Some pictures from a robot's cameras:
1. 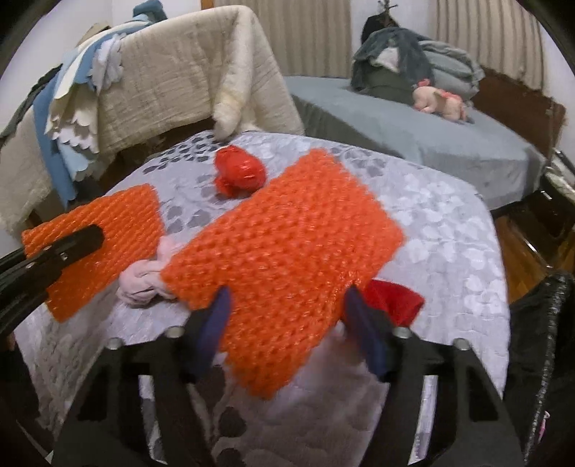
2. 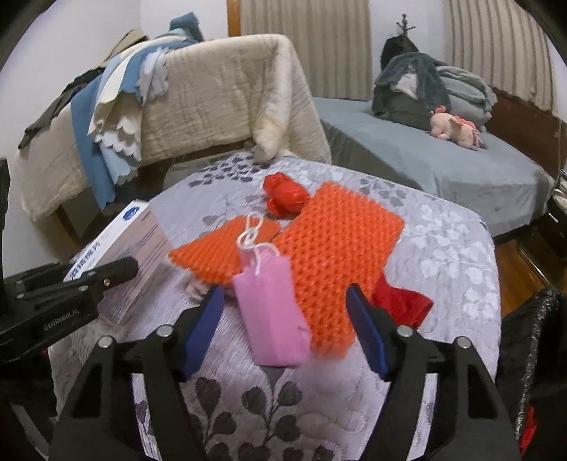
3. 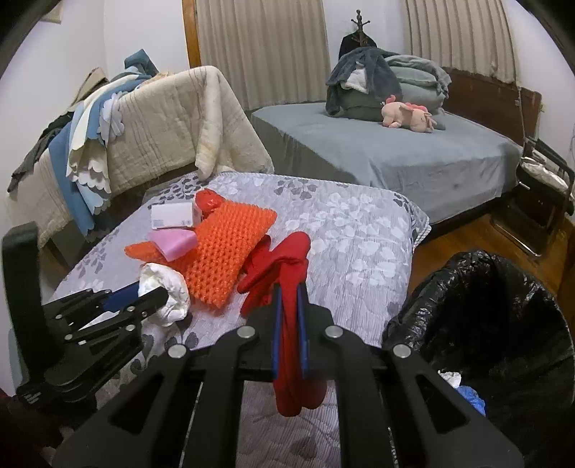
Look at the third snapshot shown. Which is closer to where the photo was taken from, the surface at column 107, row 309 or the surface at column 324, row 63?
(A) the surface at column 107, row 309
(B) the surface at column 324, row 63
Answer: (A)
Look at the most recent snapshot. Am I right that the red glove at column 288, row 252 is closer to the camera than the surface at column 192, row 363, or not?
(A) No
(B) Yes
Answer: (A)
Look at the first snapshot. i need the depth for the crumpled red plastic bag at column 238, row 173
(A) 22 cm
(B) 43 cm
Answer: (A)
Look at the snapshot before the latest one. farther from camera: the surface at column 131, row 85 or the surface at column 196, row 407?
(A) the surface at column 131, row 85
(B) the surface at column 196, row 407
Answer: (A)
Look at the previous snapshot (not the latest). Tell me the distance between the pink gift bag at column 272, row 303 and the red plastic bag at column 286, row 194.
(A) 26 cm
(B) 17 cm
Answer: (B)
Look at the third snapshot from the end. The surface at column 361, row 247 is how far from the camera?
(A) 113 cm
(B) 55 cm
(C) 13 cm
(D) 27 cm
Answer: (C)
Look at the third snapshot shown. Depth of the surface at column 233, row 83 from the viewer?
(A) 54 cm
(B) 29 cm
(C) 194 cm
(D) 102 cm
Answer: (C)
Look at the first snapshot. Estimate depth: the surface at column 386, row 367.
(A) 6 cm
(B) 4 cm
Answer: (A)
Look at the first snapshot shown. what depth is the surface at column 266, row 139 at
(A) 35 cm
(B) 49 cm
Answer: (A)
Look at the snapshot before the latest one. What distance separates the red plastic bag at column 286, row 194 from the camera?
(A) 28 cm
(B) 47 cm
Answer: (A)
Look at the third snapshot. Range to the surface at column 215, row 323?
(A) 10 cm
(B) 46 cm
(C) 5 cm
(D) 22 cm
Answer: (D)
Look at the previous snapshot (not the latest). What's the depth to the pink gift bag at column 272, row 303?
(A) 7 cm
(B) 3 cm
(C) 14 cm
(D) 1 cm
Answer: (C)
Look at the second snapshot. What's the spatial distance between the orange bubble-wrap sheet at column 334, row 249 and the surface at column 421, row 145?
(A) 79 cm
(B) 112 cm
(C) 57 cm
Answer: (A)
